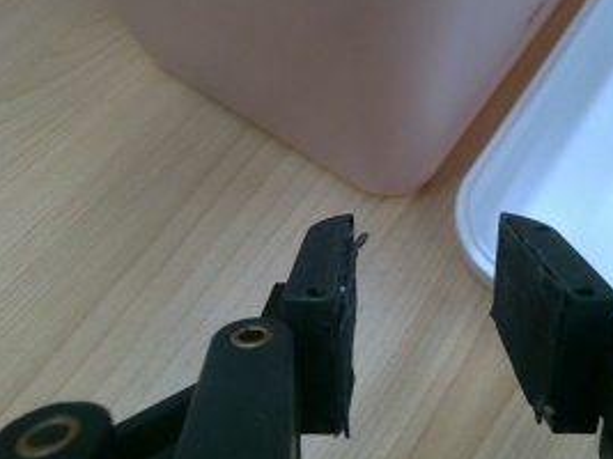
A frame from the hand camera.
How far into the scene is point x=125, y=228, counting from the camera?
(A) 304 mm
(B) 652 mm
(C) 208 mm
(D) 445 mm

C

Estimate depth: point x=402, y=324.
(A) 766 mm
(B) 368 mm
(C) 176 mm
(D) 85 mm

C

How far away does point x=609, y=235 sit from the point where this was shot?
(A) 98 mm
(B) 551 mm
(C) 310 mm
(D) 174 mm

D

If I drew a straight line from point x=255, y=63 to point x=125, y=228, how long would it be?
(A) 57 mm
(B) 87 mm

B

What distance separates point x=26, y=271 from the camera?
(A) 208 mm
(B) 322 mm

A

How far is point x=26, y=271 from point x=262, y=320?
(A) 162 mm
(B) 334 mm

A

